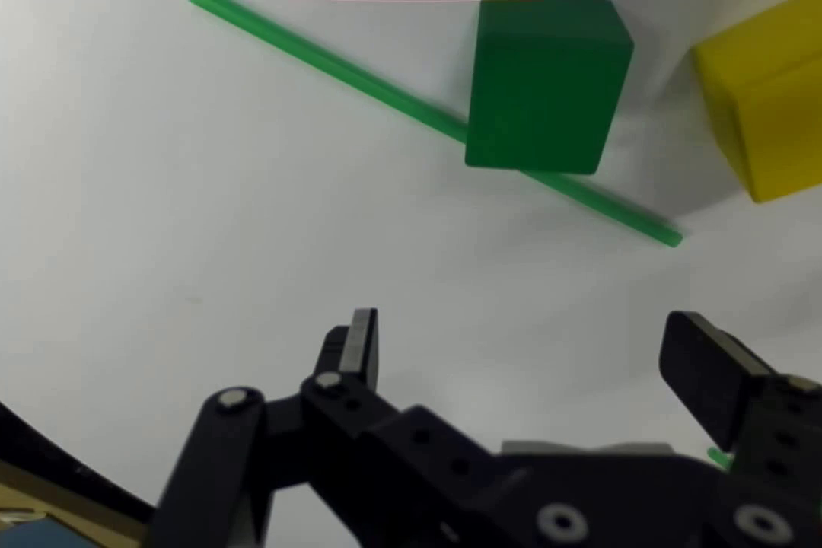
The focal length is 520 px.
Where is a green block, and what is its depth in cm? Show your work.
Pixel: (552, 43)
Endpoints: (473, 76), (620, 90)
Span in the image = √((620 - 473)² + (90 - 76)²) = 148 px
Physical span ≈ 4.8 cm
Distance = focal length · physical span / span in the image = 520 · 4.8 / 148 = 16.9 cm
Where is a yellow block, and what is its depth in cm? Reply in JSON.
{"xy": [803, 69], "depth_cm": 16.0}
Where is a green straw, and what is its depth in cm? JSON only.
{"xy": [637, 219], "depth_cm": 25.9}
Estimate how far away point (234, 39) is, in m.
0.223
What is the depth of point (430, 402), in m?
0.391
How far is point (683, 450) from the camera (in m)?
0.391
